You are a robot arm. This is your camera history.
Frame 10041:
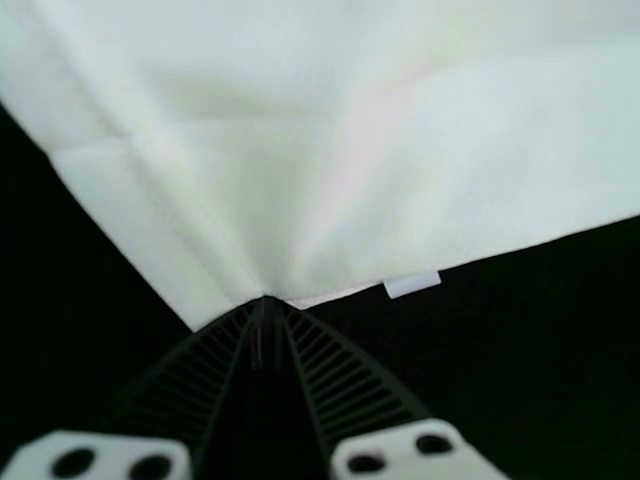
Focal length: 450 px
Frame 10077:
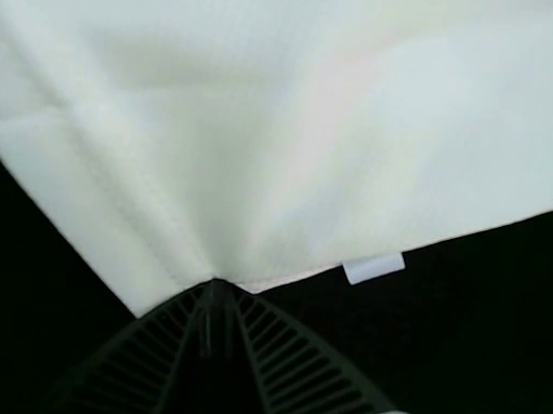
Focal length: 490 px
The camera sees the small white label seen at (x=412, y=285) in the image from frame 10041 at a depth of 15.2 centimeters.
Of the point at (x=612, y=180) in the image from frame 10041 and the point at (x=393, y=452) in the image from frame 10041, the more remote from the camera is the point at (x=612, y=180) in the image from frame 10041.
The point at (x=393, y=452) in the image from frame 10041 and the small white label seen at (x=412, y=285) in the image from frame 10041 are 7.8 centimeters apart.
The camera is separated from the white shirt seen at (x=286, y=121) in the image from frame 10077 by 14.2 centimeters.
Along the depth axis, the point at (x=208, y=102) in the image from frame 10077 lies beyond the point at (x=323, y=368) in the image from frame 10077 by 3.6 centimeters.
